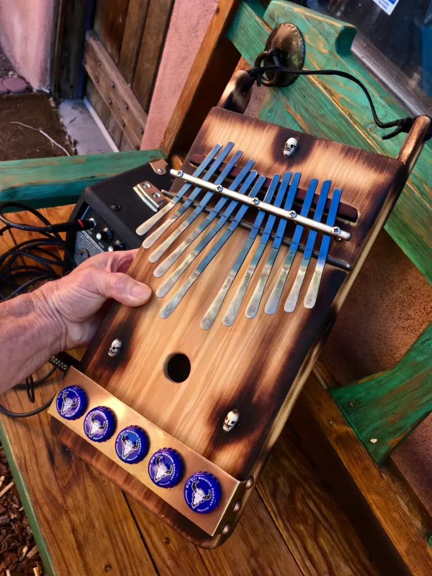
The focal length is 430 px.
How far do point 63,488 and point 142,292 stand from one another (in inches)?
15.4

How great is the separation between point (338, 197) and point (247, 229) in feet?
0.43

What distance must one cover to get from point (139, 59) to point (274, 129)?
1.40 m

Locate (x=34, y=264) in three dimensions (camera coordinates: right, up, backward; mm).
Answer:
(-424, 54, -1004)

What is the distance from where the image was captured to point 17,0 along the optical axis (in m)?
2.20

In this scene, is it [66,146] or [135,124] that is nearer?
[135,124]

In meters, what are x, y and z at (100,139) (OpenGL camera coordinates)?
(-0.61, 0.78, -2.28)

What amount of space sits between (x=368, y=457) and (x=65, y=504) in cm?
53

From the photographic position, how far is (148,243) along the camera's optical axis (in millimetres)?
637

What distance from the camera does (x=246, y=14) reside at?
896 millimetres

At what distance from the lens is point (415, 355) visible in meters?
0.67

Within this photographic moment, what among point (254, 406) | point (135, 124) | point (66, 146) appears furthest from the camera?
point (66, 146)

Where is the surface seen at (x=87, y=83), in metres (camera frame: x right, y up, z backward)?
(-0.69, 1.10, -2.32)

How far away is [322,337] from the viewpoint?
1.86ft

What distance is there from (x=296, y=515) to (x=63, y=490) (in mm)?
412

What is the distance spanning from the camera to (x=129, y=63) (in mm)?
1886

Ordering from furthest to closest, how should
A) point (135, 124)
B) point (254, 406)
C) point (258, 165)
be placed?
1. point (135, 124)
2. point (258, 165)
3. point (254, 406)

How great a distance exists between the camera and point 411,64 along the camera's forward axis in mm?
803

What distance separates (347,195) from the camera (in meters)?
0.59

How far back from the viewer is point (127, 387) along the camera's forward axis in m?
0.60

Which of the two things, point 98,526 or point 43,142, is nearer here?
point 98,526

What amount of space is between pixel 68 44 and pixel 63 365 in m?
1.94
